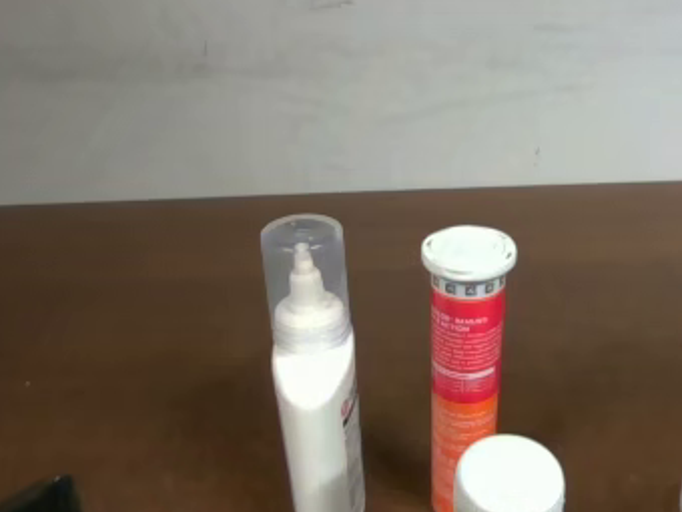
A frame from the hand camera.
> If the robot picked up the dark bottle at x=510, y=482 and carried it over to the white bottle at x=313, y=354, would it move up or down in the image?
Up
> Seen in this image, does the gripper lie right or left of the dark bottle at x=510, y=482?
Left
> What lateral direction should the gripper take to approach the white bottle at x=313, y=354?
Left
